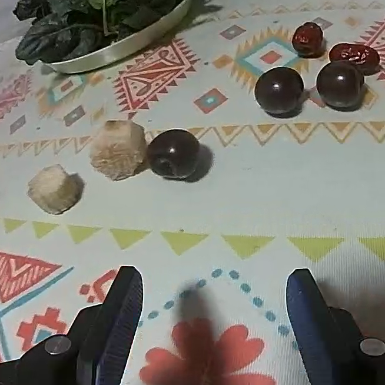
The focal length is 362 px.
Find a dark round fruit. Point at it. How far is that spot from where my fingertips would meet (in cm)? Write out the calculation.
Where the fingertips would meet: at (215, 282), depth ≈ 12.9 cm
Dark round fruit: at (174, 153), depth ≈ 17.7 cm
Forward = object depth − fingertip depth = 17.7 − 12.9 = 4.8 cm
Right of the fingertips ≈ -2.0 cm
Down from the fingertips ≈ -5.1 cm
Straight-line distance = √(forward² + right² + down²) = √(4.8² + (-2.0)² + (-5.1)²) = 7.3 cm
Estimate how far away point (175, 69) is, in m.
0.265
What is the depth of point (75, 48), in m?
0.292
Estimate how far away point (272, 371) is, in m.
0.120
